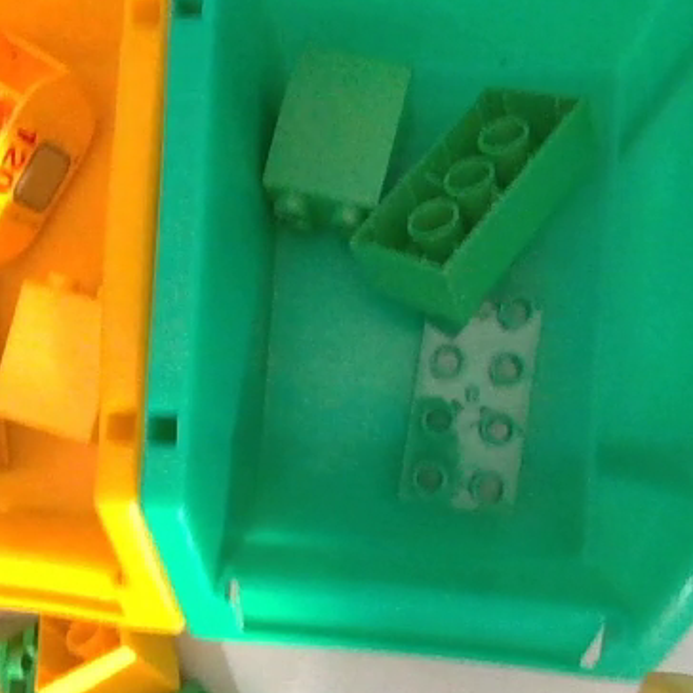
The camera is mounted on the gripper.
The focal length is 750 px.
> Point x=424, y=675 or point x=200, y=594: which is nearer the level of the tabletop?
point x=424, y=675
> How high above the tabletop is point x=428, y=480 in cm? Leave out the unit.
2.0
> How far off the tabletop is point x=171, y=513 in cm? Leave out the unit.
8.0
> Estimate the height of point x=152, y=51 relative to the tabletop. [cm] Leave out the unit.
7.9
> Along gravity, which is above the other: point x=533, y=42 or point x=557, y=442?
point x=533, y=42
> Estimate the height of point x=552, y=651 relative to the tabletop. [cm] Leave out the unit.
3.6
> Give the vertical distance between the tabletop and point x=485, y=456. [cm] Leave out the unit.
2.1
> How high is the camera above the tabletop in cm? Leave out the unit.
23.0
